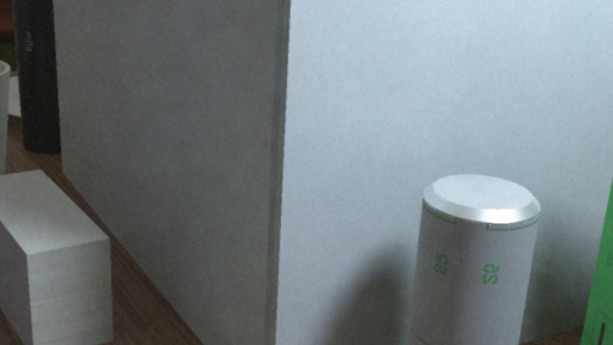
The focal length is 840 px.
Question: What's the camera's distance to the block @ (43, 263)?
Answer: approx. 456 mm

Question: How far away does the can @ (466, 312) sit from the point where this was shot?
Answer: approx. 375 mm

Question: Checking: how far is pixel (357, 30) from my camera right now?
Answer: approx. 383 mm

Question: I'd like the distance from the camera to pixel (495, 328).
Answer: approx. 379 mm

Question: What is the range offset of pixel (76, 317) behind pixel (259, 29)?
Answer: approx. 96 mm

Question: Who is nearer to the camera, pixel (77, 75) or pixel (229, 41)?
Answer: pixel (229, 41)

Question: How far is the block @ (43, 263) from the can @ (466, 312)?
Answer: approx. 230 mm

